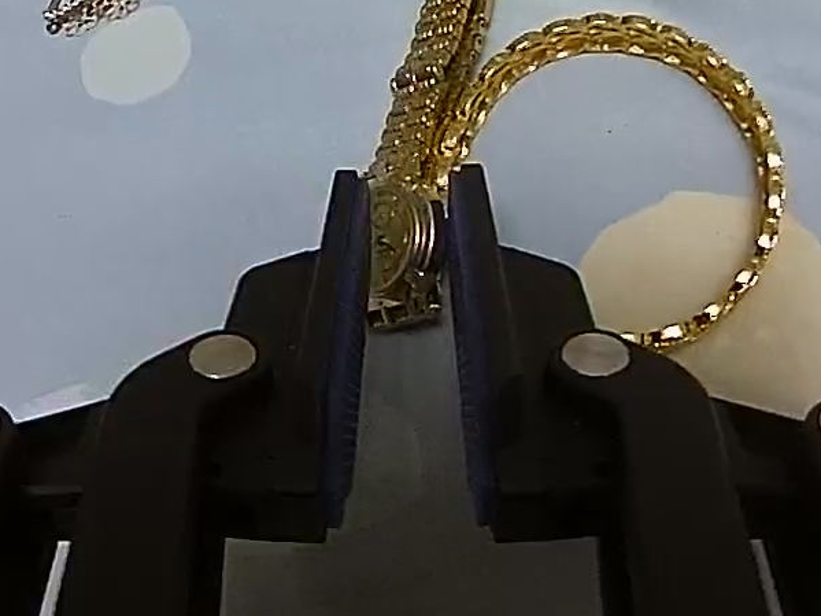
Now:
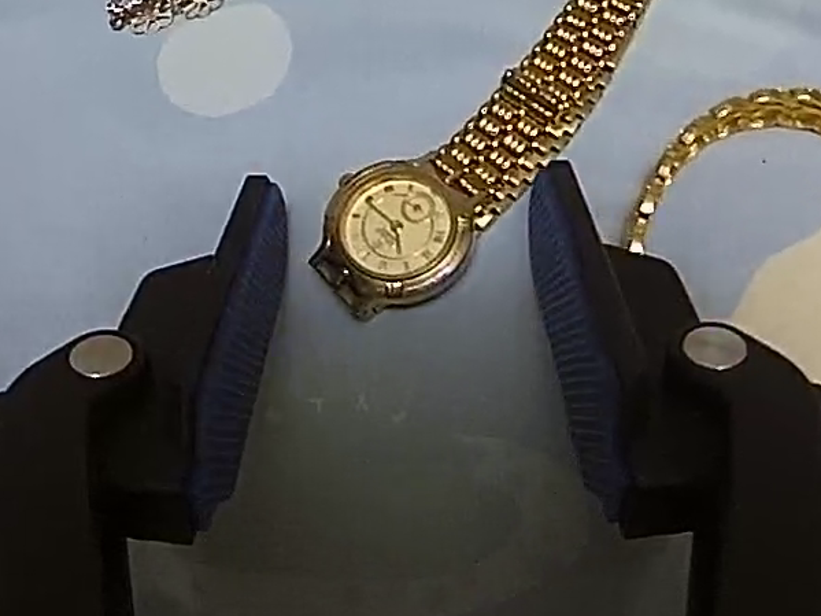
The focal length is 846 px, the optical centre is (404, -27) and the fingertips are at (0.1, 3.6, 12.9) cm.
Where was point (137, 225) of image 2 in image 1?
[66, 203]
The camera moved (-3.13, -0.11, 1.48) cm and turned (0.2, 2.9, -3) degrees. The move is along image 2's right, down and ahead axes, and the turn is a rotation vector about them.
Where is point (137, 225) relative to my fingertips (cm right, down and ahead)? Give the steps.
Match in image 1: (66, 203)
Lens distortion: too large to triangulate
Estimated depth ≈ 13.0 cm
Right of the camera ≈ -4.4 cm
Down from the camera ≈ 4.2 cm
From the fingertips = (right, down, depth) - fingertips = (-4.4, 4.2, 13.0) - (0.1, 3.6, 12.9) = (-4.5, 0.6, 0.1) cm
Between the fingers? maybe
